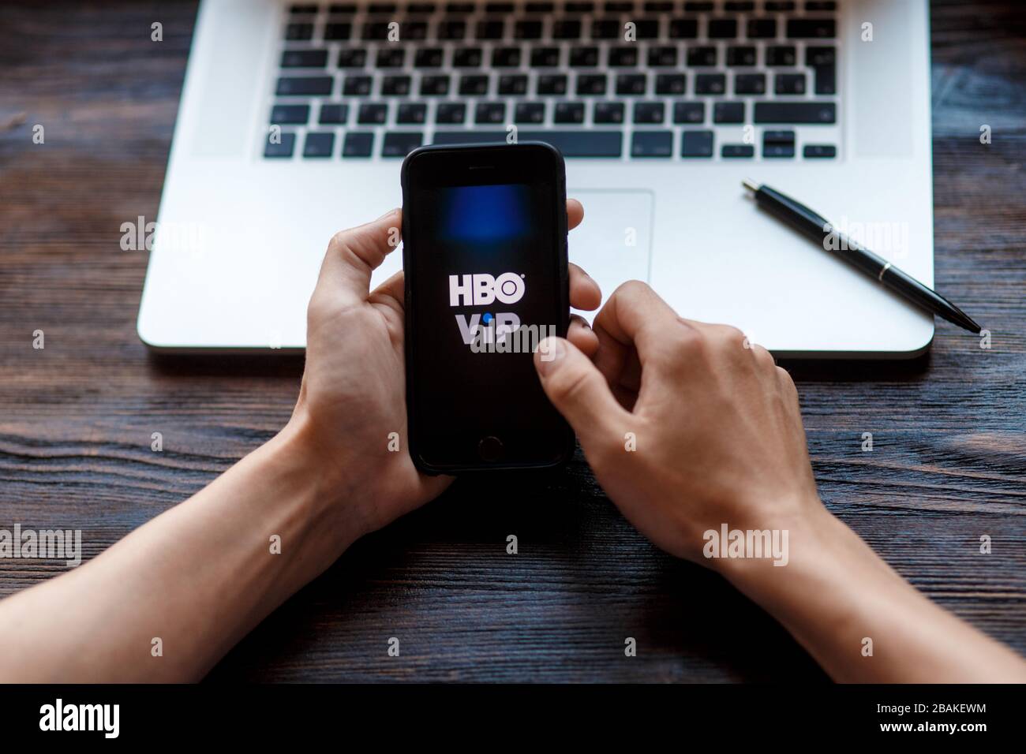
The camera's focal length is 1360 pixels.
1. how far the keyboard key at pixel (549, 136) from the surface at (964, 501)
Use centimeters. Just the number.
26
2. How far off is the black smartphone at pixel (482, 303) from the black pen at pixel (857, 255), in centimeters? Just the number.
17
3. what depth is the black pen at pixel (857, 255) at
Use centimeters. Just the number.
61
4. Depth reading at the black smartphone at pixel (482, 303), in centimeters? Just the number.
59
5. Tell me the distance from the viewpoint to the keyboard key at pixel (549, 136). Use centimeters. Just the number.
66
